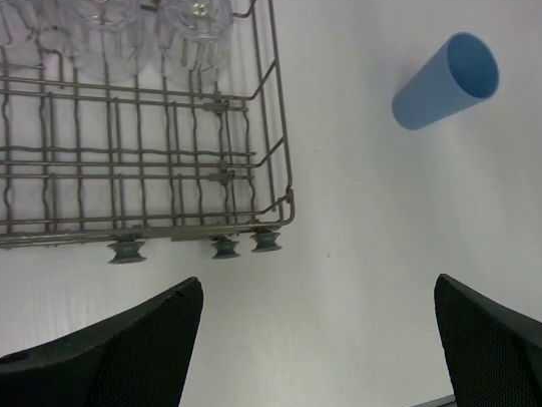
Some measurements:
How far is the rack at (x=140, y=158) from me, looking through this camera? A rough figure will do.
41 cm
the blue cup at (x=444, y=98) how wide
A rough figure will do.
7 cm
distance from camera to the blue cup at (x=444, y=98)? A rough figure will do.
48 cm
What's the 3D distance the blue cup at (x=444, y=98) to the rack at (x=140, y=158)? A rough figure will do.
36 cm
